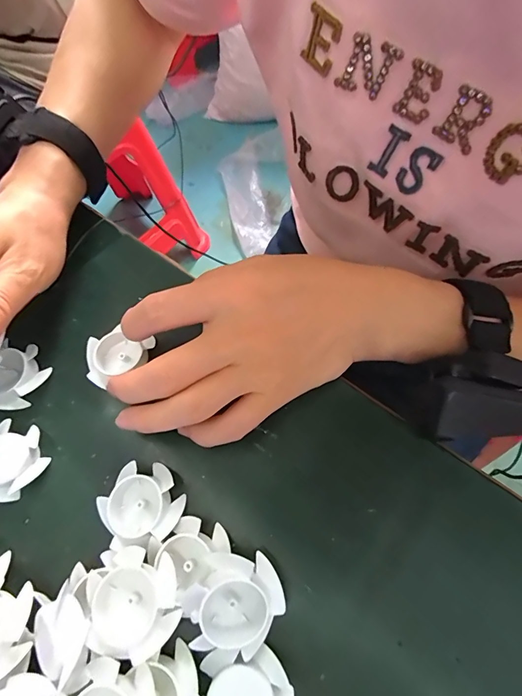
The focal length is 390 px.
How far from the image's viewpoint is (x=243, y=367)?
0.18 meters

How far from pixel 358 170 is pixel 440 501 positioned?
0.19m

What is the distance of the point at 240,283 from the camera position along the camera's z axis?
0.19m

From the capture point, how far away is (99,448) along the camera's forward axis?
0.707ft

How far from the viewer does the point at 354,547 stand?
0.18 metres

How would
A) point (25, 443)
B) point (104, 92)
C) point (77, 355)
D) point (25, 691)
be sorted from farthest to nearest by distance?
1. point (104, 92)
2. point (77, 355)
3. point (25, 443)
4. point (25, 691)

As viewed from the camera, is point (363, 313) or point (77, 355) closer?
point (363, 313)

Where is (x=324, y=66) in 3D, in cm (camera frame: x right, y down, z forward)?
(3.3, -14.7, 20.1)

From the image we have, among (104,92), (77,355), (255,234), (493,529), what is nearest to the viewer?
(493,529)

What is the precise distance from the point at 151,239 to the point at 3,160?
77.5 cm

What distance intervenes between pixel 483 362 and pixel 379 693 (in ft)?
0.49

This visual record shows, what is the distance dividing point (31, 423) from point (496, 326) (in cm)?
26.5

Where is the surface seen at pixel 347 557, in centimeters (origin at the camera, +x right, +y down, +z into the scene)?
(4.0, 9.8, 18.0)

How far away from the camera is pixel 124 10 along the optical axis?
0.934 ft

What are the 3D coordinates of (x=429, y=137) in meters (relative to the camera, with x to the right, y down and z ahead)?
(0.087, -0.109, 0.200)

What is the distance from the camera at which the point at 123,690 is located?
5.92 inches

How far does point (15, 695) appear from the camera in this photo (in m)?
0.15

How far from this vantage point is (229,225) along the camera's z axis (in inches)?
48.35

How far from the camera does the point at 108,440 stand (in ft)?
0.71

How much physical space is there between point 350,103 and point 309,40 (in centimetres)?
3.7

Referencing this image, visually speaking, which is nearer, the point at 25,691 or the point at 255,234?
the point at 25,691

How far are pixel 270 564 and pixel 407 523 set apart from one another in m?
0.07

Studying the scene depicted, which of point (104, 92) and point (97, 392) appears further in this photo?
point (104, 92)
